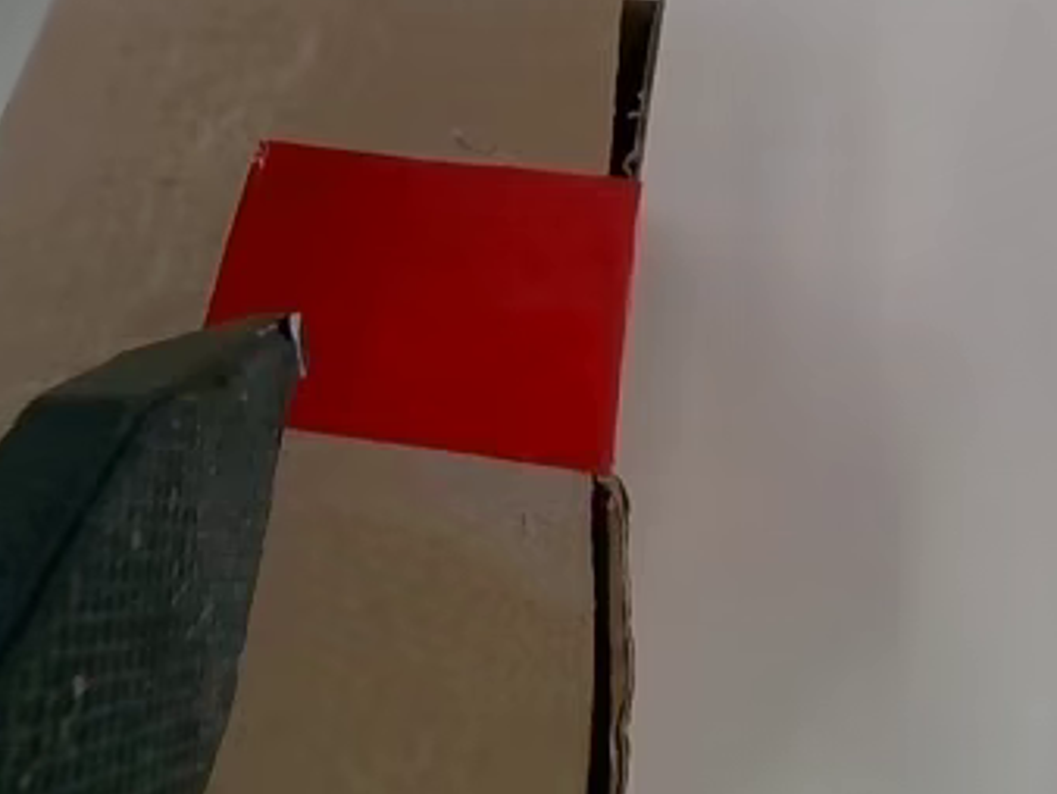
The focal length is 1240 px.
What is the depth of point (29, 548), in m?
0.063
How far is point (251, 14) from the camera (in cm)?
19.2
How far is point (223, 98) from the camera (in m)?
0.181
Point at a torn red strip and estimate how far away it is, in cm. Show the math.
Location: (458, 295)
Opposite edges: (217, 283), (624, 327)
Size in pixels = sqrt((624 - 217)^2 + (327 - 283)^2) = 409 px
Real size ≈ 5.3 cm
Distance = focal length * real size / size in pixels = 1240 * 5.3 / 409 = 16.1 cm
